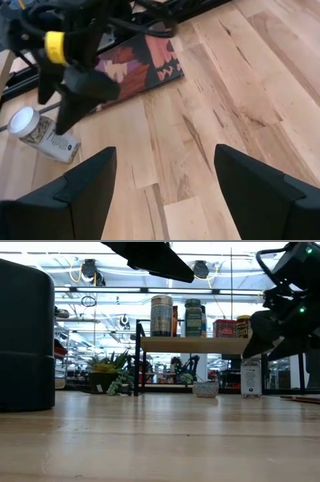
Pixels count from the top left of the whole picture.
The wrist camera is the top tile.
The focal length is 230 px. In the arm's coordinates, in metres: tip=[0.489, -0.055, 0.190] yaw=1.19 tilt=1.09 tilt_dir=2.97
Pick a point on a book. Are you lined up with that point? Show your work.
Book: at (131, 64)
Going straight down, the gripper lands at: (221, 238)
Offset right in the picture ~ -0.105 m
Offset up in the picture ~ 0.305 m
Picture right, in the arm's axes = (cos(yaw), sin(yaw)) = (cos(1.19), sin(1.19)) = (0.372, 0.928)
Picture up, in the arm's axes = (-sin(yaw), cos(yaw)) = (-0.928, 0.372)
Move = offset right * picture right + offset up * picture up = -0.105 * (0.372, 0.928) + 0.305 * (-0.928, 0.372) = (-0.322, 0.016) m
Goal = tip + move = (0.489, -0.055) + (-0.322, 0.016) = (0.167, -0.039) m
Distance to move = sqrt((-0.322)**2 + 0.016**2) = 0.322 m
Lined up (within 0.02 m)? 0.322 >= 0.02, so no
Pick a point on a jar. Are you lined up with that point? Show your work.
Jar: at (45, 132)
Going straight down, the gripper lands at: (221, 238)
Offset right in the picture ~ -0.209 m
Offset up in the picture ~ 0.136 m
Picture right, in the arm's axes = (cos(yaw), sin(yaw)) = (cos(1.19), sin(1.19)) = (0.372, 0.928)
Picture up, in the arm's axes = (-sin(yaw), cos(yaw)) = (-0.928, 0.372)
Move = offset right * picture right + offset up * picture up = -0.209 * (0.372, 0.928) + 0.136 * (-0.928, 0.372) = (-0.204, -0.143) m
Goal = tip + move = (0.489, -0.055) + (-0.204, -0.143) = (0.285, -0.198) m
Distance to move = sqrt((-0.204)**2 + (-0.143)**2) = 0.249 m
Lined up (within 0.02 m)? 0.249 >= 0.02, so no
